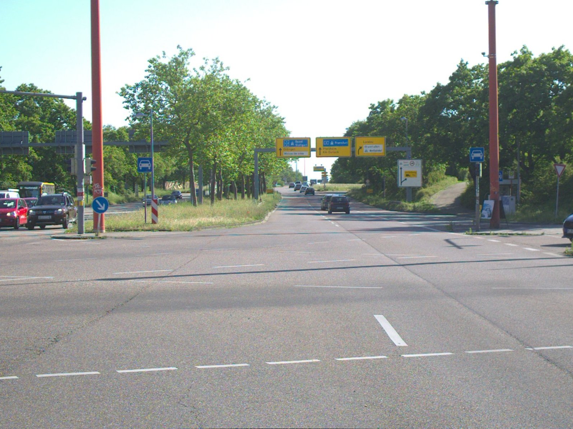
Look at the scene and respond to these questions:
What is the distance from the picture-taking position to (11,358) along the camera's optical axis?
38.5 ft

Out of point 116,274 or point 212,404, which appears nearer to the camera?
point 212,404

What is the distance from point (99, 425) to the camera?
330 inches

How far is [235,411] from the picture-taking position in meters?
8.94

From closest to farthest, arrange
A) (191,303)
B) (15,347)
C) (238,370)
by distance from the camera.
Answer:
(238,370)
(15,347)
(191,303)

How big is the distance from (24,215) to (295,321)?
4371 centimetres

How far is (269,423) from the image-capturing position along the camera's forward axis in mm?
8446

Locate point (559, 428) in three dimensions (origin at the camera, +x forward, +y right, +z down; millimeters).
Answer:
(8345, 1853, 1445)

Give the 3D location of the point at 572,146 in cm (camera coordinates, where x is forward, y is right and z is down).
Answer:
(7495, 1744, -413)

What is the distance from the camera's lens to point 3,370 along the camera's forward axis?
1092 cm

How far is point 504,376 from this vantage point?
10.8m

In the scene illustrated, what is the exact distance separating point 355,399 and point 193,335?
4213 mm

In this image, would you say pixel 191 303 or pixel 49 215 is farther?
pixel 49 215

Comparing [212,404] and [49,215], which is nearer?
[212,404]

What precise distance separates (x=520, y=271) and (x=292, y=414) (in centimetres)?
1622

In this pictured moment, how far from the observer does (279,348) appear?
12477mm

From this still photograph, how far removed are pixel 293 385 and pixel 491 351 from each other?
2828 mm

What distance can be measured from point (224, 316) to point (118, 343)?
293 centimetres

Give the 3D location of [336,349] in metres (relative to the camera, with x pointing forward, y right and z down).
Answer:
(12.48, 0.51, 1.36)

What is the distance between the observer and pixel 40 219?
5461 centimetres

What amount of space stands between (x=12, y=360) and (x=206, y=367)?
1964mm

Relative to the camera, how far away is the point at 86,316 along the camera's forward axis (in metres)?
15.3

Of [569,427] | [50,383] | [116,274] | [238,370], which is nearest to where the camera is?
[569,427]
